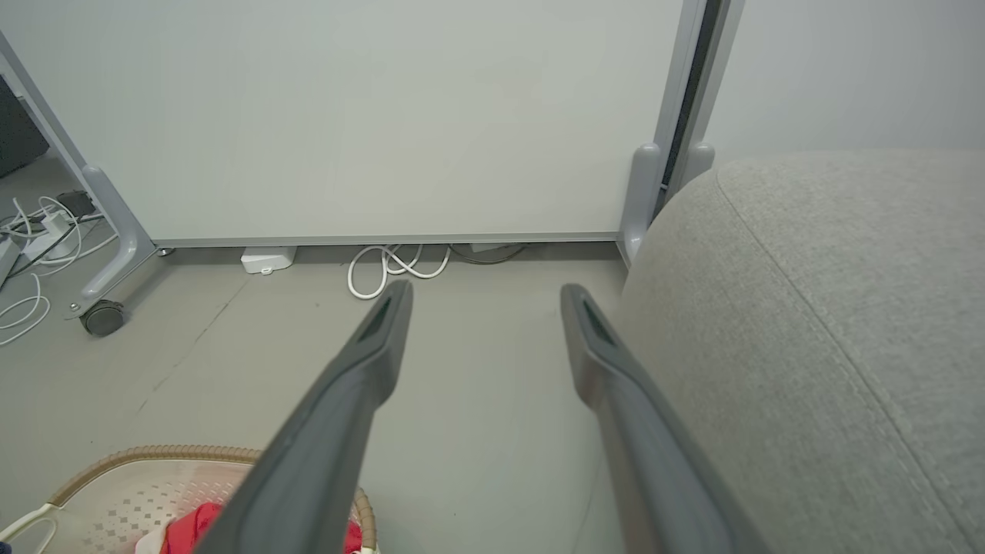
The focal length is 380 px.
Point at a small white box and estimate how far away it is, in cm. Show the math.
Location: (268, 258)
Opposite edges: (241, 261), (292, 260)
Span in pixels = √((292 - 241)² + (261 - 260)²) = 51 px
Actual span ≈ 9.8 cm
Depth = focal length × actual span / span in pixels = 380 × 9.8 / 51 = 73.0 cm
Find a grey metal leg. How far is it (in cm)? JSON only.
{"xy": [115, 227], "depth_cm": 69.9}
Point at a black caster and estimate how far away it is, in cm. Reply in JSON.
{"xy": [101, 317], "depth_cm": 64.0}
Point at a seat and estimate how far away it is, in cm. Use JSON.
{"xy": [809, 346], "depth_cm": 17.3}
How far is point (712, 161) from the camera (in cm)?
58.7
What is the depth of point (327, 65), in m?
0.519
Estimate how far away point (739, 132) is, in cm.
55.5
